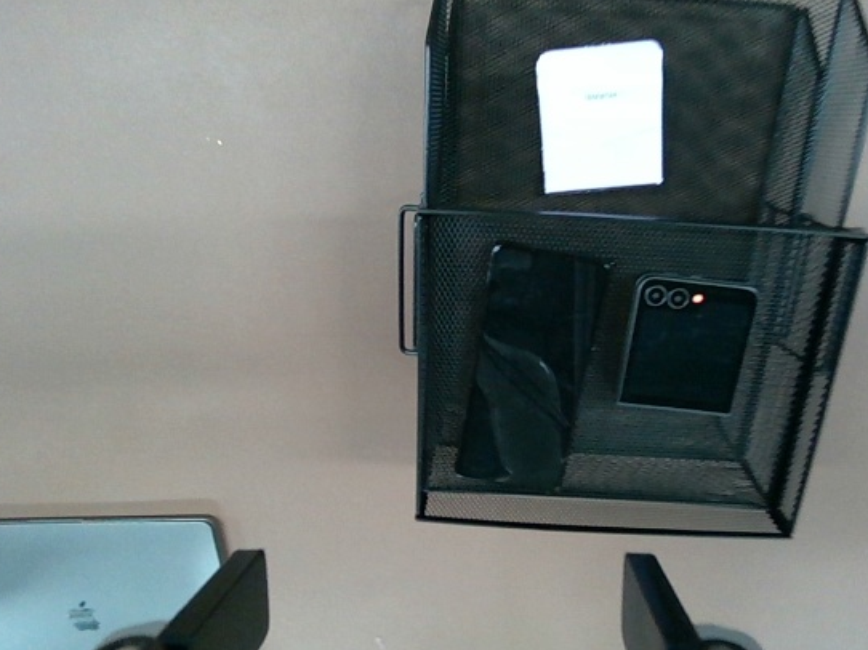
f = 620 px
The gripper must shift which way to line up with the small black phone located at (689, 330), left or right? right
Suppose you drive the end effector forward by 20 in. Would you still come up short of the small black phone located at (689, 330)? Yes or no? no
